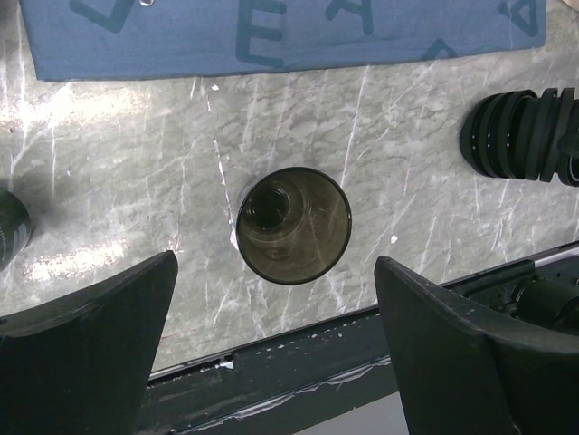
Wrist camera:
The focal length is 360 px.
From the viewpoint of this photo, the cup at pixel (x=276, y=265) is 0.289 meters away.
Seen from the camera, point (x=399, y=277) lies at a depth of 0.118 meters.
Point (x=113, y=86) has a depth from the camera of 0.289 meters.
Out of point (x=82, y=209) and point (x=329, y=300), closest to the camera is point (x=82, y=209).
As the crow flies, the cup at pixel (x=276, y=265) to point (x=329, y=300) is 0.126 meters.
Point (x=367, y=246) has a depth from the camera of 0.390 meters.
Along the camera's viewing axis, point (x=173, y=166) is 0.316 meters out.
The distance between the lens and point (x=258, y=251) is 0.303 meters.
